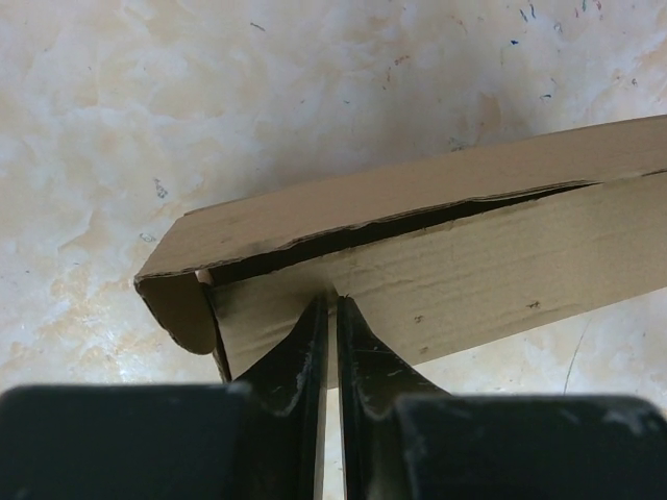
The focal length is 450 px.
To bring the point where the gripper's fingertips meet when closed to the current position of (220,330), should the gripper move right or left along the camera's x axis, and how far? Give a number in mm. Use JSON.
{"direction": "left", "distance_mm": 35}

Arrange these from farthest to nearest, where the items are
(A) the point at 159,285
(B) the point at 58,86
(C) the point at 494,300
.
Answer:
(B) the point at 58,86 > (C) the point at 494,300 > (A) the point at 159,285

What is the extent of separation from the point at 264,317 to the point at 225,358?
0.019 m

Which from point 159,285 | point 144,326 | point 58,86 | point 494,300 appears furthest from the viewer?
point 144,326

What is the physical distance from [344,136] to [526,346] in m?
0.167

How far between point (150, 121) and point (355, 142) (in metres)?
0.101

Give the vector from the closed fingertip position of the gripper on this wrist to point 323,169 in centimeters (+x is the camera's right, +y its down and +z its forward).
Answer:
(-0.5, -6.1, 8.2)

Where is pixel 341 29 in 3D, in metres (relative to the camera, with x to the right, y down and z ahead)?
(0.004, -0.108, 0.219)

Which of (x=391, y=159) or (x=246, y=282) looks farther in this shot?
(x=391, y=159)

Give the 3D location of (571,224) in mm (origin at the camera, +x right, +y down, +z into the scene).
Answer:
(83, -9, 155)

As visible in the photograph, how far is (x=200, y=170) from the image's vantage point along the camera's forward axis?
0.728ft

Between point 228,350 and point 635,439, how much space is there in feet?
0.422

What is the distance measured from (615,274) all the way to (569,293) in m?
0.019

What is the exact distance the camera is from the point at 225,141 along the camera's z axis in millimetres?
221

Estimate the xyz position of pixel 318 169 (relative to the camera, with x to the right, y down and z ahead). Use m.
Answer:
(-0.008, -0.041, 0.231)

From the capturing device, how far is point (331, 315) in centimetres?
14.3

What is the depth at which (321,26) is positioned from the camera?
218 mm

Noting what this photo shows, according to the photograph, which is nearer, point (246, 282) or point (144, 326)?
point (246, 282)

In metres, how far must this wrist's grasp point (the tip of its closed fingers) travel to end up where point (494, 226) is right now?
0.061

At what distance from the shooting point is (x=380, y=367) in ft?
0.289

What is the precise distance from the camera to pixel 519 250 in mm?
156

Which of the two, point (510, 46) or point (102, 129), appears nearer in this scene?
point (102, 129)

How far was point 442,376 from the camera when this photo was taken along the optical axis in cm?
26.8

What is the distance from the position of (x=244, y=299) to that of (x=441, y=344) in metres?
0.072

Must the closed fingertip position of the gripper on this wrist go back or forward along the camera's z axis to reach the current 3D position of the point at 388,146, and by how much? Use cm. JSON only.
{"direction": "forward", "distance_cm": 8.5}

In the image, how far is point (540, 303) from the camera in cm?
16.3

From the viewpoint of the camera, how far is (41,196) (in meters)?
0.213
